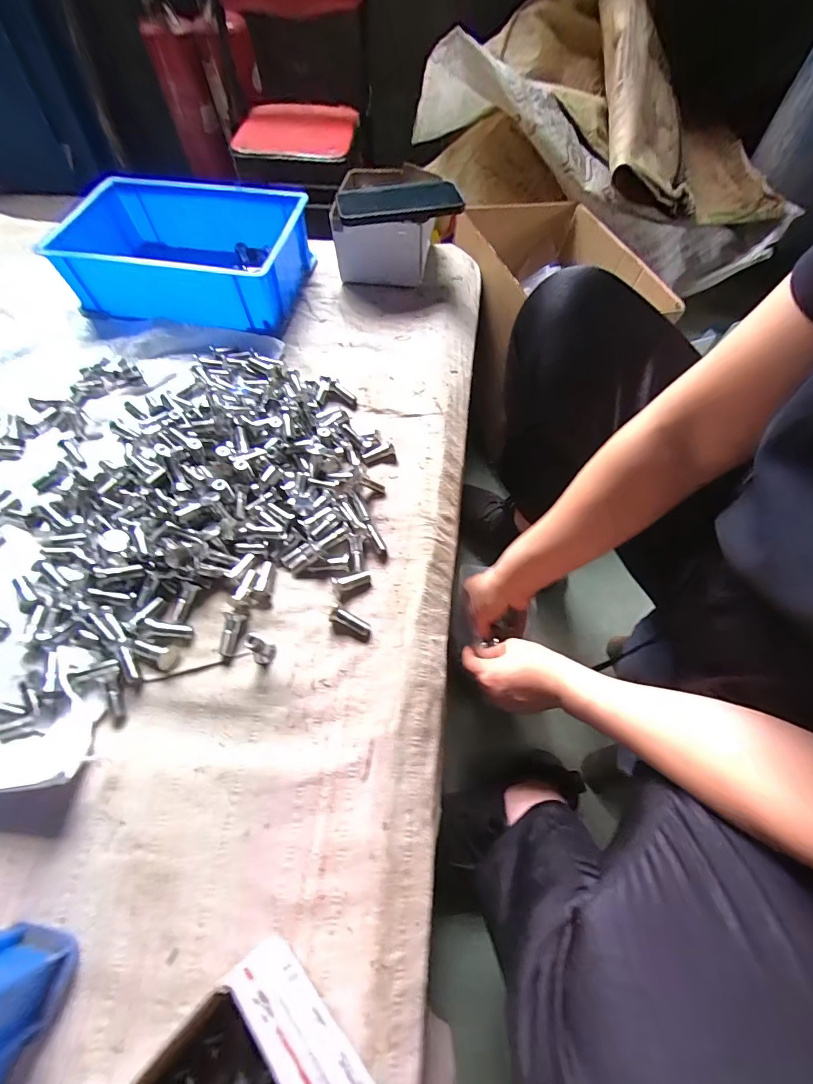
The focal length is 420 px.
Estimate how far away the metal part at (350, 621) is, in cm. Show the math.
Opposite edges: (330, 614), (370, 638)
Actual span ~ 4.0 cm
Span in the image = sqrt((370 - 330)**2 + (638 - 614)**2) = 47 px
Depth = focal length * actual span / span in the image = 420 * 4.0 / 47 = 35.7 cm
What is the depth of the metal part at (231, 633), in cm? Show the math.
Opposite edges: (236, 610), (228, 662)
Actual span ~ 4.5 cm
Span in the image = sqrt((236 - 228)**2 + (662 - 610)**2) = 53 px
Depth = focal length * actual span / span in the image = 420 * 4.5 / 53 = 35.7 cm
